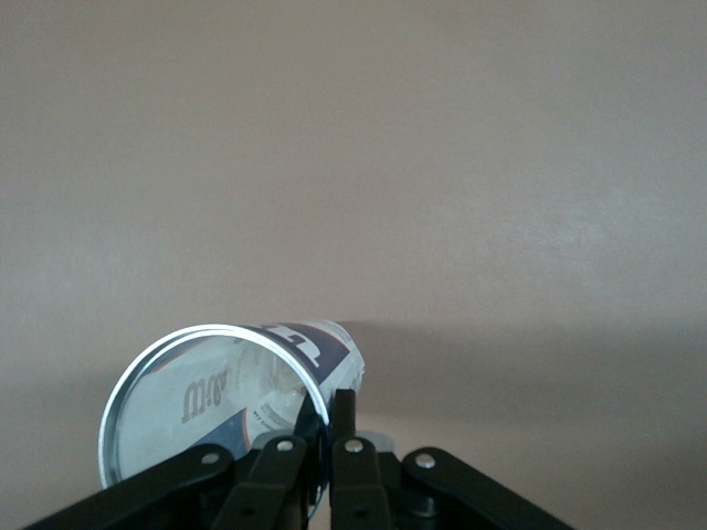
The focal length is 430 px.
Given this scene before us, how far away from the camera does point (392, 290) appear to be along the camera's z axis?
14.04 inches

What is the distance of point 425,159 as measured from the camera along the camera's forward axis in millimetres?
366

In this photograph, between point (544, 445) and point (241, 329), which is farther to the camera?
point (544, 445)

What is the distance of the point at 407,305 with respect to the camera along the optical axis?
356 millimetres

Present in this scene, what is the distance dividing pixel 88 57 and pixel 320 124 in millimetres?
212

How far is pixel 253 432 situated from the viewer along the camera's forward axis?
0.656 feet

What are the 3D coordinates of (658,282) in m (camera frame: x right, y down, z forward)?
(0.254, 0.010, 0.357)

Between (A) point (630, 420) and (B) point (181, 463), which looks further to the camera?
(A) point (630, 420)

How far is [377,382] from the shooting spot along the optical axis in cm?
35.1

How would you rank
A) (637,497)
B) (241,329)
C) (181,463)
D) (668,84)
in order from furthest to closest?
(668,84) > (637,497) > (241,329) > (181,463)

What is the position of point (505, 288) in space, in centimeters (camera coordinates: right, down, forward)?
(12.4, 1.6, 35.7)

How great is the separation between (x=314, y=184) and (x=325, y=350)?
217 mm

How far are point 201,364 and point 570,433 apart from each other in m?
0.31

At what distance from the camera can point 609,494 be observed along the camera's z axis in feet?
1.13

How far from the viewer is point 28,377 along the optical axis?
1.151 ft

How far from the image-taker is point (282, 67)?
1.223 feet

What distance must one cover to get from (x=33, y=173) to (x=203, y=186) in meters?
0.15
